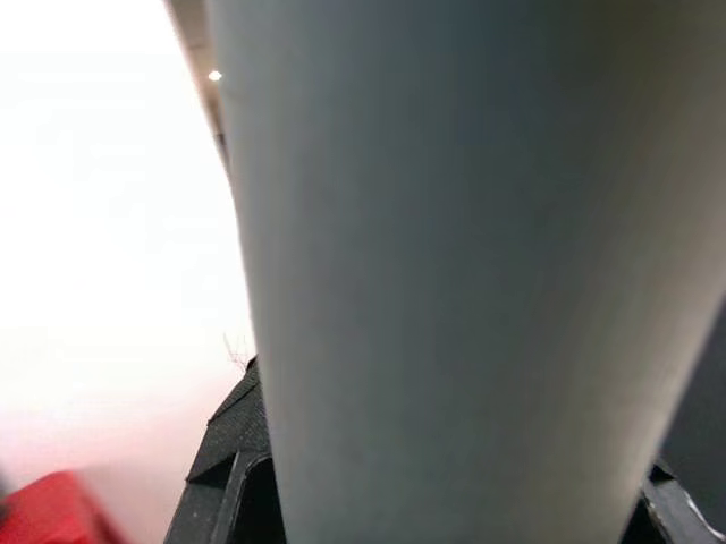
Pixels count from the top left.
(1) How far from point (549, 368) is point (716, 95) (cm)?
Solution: 2.6cm
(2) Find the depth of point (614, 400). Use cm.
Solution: 4.7cm
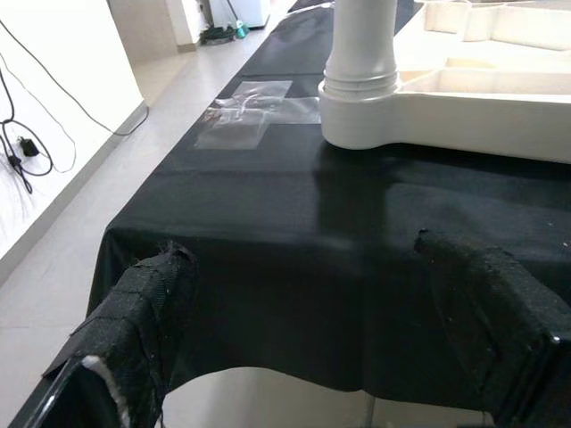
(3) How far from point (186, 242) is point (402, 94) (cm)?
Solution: 16.8cm
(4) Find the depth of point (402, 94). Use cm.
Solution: 23.8cm
